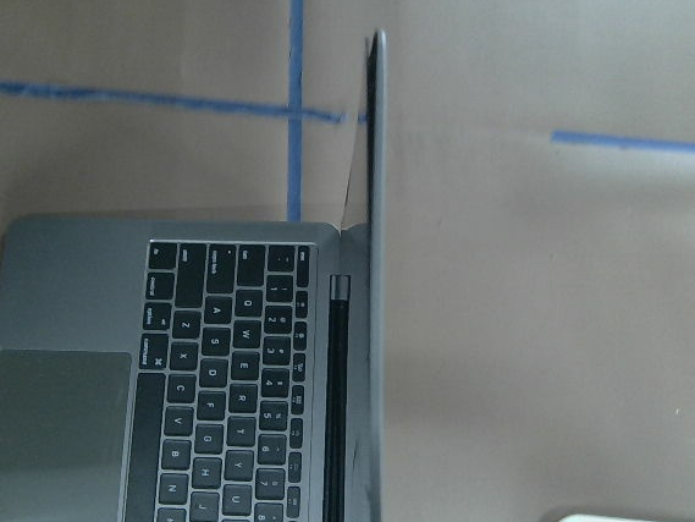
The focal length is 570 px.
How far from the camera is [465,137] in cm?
44.1

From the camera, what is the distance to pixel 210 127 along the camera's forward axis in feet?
1.305

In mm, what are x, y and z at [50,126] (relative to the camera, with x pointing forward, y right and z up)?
(374, -197, 89)

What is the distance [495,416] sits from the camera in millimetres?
410

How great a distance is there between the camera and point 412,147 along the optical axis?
429mm

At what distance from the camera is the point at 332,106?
0.421 m

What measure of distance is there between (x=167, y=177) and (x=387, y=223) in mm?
157

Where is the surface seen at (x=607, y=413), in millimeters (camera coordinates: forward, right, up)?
(429, 195, -115)

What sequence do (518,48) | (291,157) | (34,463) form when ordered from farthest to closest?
1. (518,48)
2. (291,157)
3. (34,463)

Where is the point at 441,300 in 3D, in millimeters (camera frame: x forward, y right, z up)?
(415, 68, -29)

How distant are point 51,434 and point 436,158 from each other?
1.056 ft

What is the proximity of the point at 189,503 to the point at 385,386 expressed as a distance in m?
0.147

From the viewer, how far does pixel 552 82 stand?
46.6 cm

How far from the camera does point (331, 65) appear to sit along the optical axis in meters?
0.426

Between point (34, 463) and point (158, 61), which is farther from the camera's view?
point (158, 61)

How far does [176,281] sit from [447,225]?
199 mm

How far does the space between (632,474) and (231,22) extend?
446 millimetres

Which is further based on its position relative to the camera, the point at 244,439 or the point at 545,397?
the point at 545,397

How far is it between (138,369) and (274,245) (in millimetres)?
119

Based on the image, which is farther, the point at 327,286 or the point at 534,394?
the point at 534,394

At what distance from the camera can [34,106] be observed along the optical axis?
374mm

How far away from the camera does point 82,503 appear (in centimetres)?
33.6

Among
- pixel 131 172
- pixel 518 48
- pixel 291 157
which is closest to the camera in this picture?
pixel 131 172
